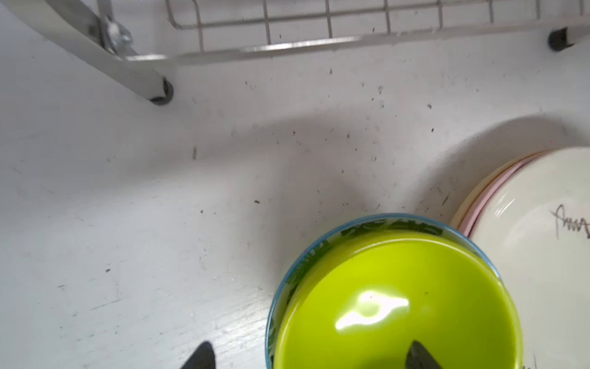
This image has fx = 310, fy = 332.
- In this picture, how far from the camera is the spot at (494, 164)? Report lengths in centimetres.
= 24.2
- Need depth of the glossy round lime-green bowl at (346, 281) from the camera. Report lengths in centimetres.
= 16.2
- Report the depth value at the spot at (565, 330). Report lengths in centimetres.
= 23.2
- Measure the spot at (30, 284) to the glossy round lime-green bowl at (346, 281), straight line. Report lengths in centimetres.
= 19.4
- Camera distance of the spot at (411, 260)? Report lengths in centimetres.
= 15.2
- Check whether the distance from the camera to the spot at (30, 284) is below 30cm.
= yes
